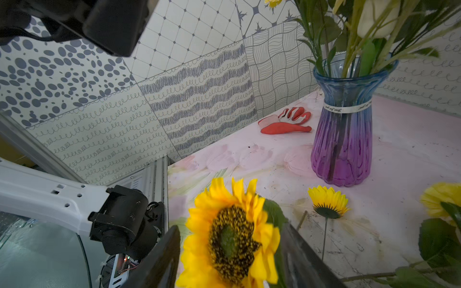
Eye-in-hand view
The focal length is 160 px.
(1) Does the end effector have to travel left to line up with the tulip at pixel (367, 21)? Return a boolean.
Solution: false
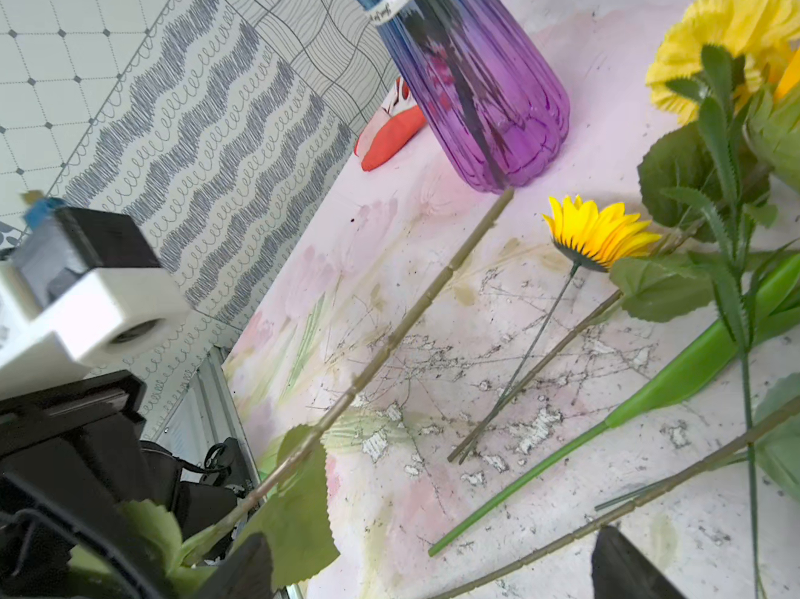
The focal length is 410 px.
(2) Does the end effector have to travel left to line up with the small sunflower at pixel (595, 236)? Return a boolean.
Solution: false
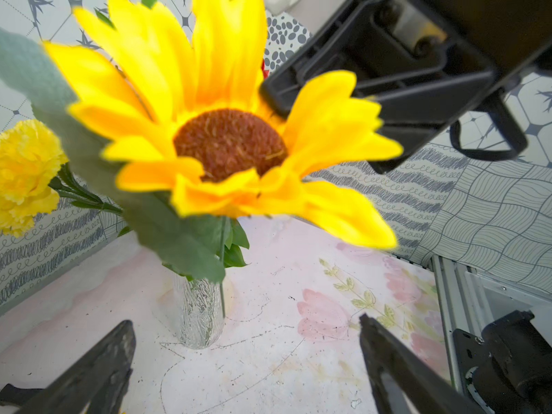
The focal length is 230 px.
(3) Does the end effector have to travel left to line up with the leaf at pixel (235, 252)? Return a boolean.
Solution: true
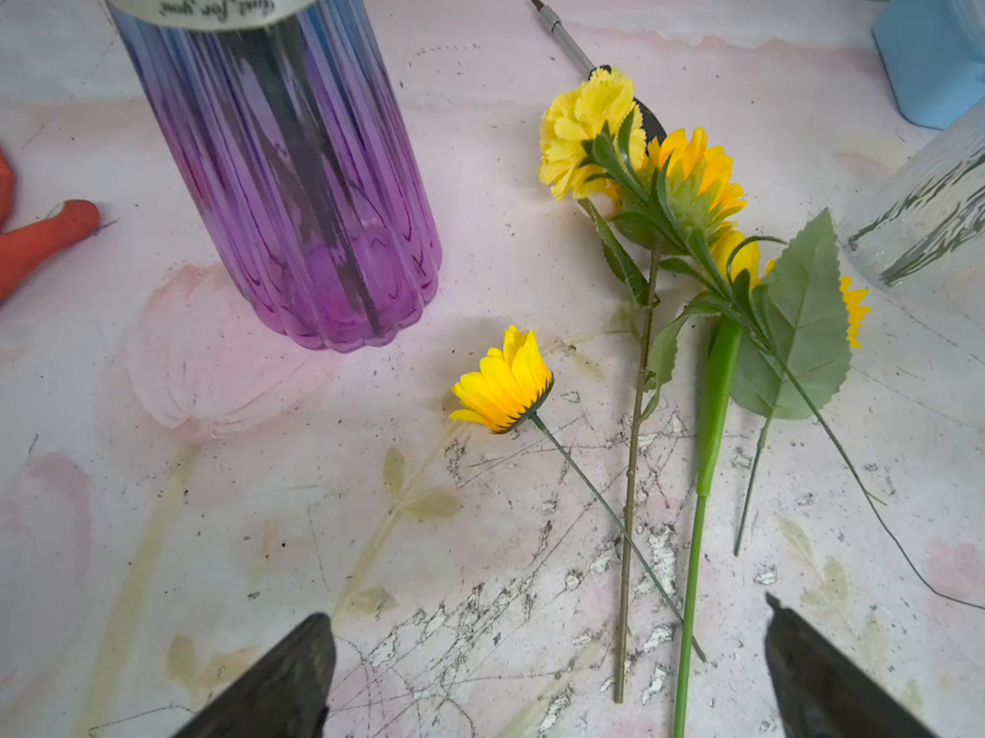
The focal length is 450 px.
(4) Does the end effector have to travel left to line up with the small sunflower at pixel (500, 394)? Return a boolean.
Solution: true
